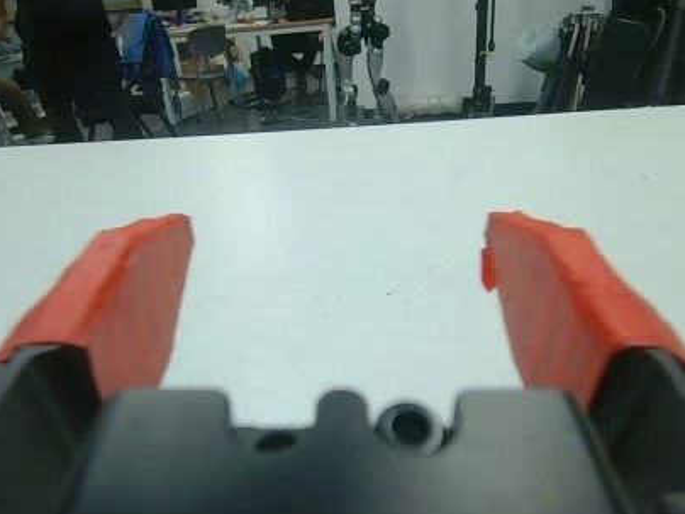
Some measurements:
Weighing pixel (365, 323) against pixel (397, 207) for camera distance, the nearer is pixel (365, 323).
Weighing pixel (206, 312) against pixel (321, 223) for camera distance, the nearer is pixel (206, 312).
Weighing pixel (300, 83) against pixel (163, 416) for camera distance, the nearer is pixel (163, 416).
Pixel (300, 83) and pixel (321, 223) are 2.70 m apart.
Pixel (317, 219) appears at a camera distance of 0.39 m.
